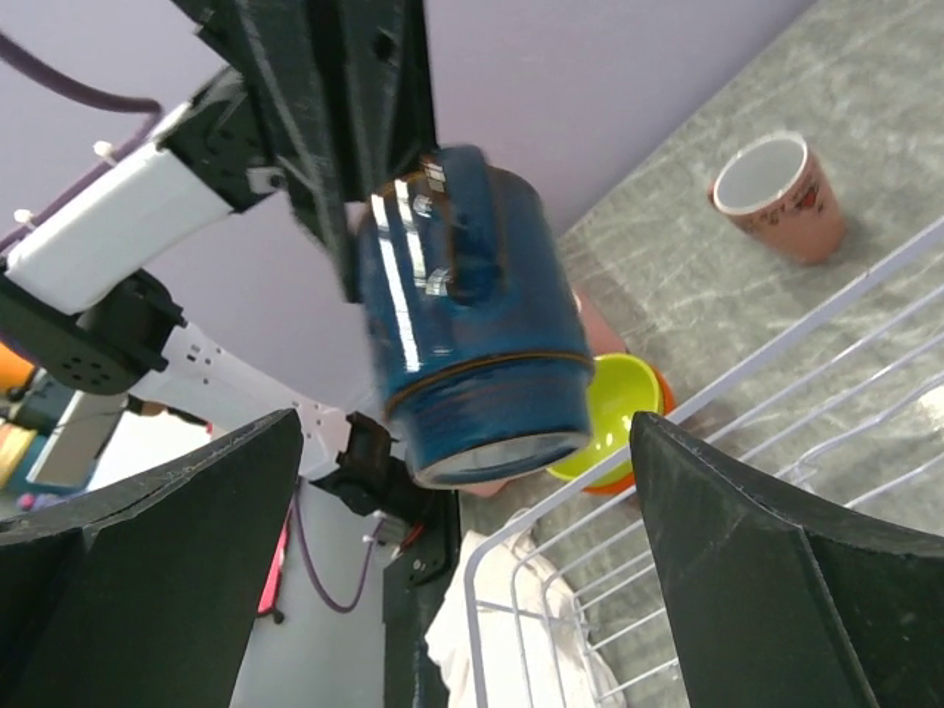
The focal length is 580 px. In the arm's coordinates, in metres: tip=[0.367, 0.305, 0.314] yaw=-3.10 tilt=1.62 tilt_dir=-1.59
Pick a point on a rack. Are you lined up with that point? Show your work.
Rack: at (870, 394)
Spot straight below the gripper: (462, 422)
Offset right in the picture ≈ 0.055 m
Offset up in the picture ≈ 0.149 m
Picture right, in the arm's axes = (cos(yaw), sin(yaw)) = (cos(-3.10), sin(-3.10)) = (-0.999, -0.042)
Picture up, in the arm's axes = (-sin(yaw), cos(yaw)) = (0.042, -0.999)
Move = offset right × picture right + offset up × picture up = 0.055 × (-0.999, -0.042) + 0.149 × (0.042, -0.999) = (-0.049, -0.151) m
New position = tip + move = (0.367, 0.305) + (-0.049, -0.151) = (0.318, 0.154) m
Length of the move = √((-0.049)² + (-0.151)²) = 0.159 m
Lined up (within 0.02 m)? 0.159 ≥ 0.02, so no
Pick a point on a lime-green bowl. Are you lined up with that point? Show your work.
Lime-green bowl: at (624, 387)
Spot straight below the gripper: (462, 422)
Offset right in the picture ≈ -0.092 m (measured in the arm's xy plane; from this camera angle, the point appears right of the landing spot)
Offset up in the picture ≈ 0.220 m
Picture right, in the arm's axes = (cos(yaw), sin(yaw)) = (cos(-3.10), sin(-3.10)) = (-0.999, -0.042)
Picture up, in the arm's axes = (-sin(yaw), cos(yaw)) = (0.042, -0.999)
Move = offset right × picture right + offset up × picture up = -0.092 × (-0.999, -0.042) + 0.220 × (0.042, -0.999) = (0.101, -0.216) m
New position = tip + move = (0.367, 0.305) + (0.101, -0.216) = (0.468, 0.089) m
Length of the move = √(0.101² + (-0.216)²) = 0.238 m
Lined up (within 0.02 m)? 0.238 ≥ 0.02, so no
